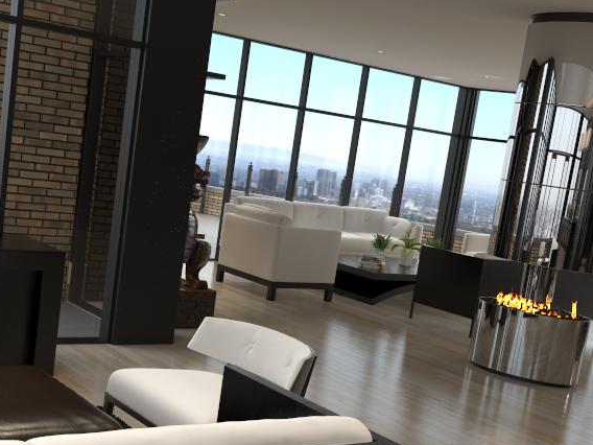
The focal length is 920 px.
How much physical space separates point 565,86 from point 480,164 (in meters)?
6.99

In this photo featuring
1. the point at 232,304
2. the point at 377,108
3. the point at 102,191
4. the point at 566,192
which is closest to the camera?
the point at 102,191

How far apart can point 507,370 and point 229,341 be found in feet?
11.6

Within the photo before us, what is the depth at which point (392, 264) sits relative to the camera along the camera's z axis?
422 inches

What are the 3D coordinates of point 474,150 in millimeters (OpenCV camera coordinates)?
(2621, -1040, 13945)

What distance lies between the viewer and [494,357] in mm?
7204

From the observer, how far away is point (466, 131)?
1389 centimetres

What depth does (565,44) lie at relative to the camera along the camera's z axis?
22.8ft

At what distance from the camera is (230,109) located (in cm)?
1144

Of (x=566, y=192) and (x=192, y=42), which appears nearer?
(x=192, y=42)

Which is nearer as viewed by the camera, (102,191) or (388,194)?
(102,191)

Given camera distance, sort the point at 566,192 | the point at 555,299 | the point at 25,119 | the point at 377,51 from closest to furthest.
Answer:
the point at 25,119, the point at 566,192, the point at 555,299, the point at 377,51

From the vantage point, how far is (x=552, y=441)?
5514 mm

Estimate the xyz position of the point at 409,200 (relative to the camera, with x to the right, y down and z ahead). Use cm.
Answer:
(164, -31, 1358)

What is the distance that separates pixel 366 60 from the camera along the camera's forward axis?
12028 mm

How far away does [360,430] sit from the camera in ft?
8.08

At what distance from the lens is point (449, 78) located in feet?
42.7

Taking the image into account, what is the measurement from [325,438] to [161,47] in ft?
14.1

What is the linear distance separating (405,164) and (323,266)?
4281mm

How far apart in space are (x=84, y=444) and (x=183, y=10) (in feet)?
15.4

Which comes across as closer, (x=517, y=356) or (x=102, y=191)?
(x=102, y=191)

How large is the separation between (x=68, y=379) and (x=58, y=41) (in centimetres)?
214

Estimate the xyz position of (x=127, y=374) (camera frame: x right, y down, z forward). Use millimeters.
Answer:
(-737, 663, 3960)
